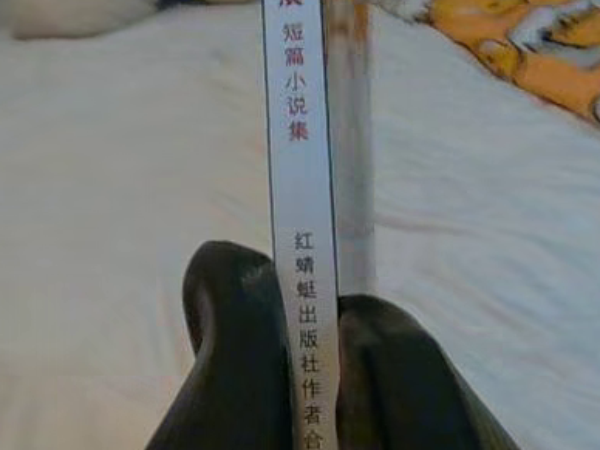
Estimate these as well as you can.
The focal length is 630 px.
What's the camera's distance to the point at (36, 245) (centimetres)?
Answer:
44.3 centimetres.
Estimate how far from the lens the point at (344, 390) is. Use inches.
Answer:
3.2 inches.
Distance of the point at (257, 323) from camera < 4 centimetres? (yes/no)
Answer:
No.
